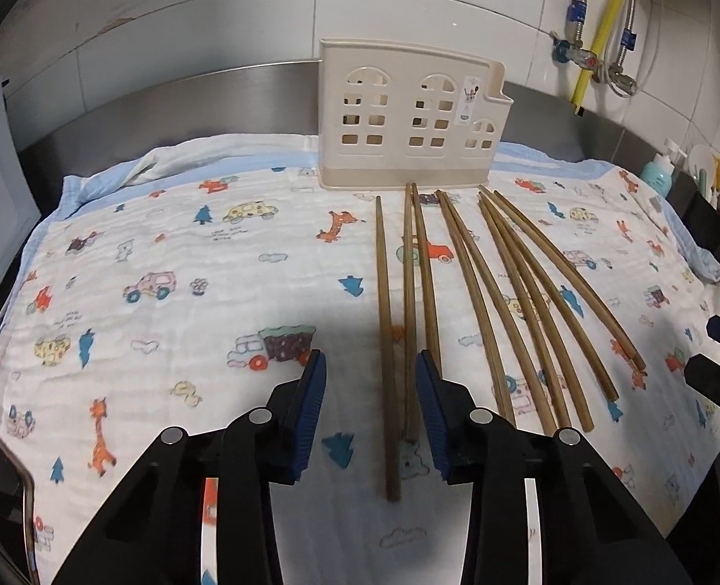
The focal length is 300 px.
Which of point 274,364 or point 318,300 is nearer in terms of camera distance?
point 274,364

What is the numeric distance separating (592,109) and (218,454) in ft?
2.323

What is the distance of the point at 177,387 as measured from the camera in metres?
0.146

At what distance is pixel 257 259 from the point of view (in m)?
0.215

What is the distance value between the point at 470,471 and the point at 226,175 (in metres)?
0.338

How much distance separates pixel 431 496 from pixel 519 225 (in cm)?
25.3

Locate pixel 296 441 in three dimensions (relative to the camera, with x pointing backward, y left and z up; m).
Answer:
(-0.074, 0.017, -0.040)

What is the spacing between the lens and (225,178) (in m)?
0.290

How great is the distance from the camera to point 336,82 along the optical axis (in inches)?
7.94

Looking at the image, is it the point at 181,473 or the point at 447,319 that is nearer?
the point at 181,473

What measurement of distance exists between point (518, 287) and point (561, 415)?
0.332 ft

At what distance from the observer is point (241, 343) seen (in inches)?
6.69

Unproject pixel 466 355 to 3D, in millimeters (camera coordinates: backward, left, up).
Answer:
(-174, -64, -39)

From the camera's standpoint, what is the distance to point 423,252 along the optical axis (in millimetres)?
225

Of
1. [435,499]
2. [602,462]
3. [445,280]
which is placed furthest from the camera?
[445,280]

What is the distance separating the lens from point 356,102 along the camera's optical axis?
0.718 ft

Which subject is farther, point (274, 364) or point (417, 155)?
point (417, 155)

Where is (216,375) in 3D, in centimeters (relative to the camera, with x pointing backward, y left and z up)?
(-15.5, 8.2, -4.7)

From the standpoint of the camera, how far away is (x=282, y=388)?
9.5 cm

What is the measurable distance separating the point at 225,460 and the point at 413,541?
0.104 meters

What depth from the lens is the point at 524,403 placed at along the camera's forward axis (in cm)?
15.2

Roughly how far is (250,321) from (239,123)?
266 millimetres

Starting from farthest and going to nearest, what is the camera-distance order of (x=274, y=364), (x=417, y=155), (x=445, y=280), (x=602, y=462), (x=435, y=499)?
1. (x=417, y=155)
2. (x=445, y=280)
3. (x=274, y=364)
4. (x=435, y=499)
5. (x=602, y=462)
